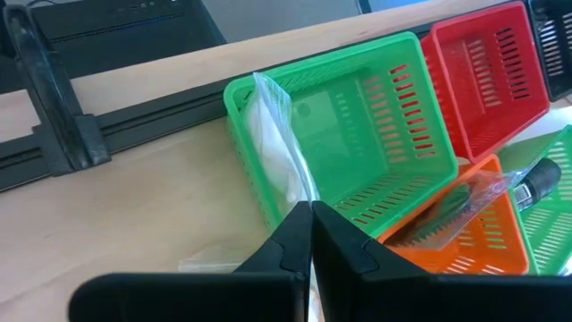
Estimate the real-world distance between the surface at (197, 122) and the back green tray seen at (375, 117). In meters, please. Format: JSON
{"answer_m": 0.149}
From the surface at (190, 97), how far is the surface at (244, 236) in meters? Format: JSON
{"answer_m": 0.098}
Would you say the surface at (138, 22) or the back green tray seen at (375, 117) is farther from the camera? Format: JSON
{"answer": "surface at (138, 22)"}
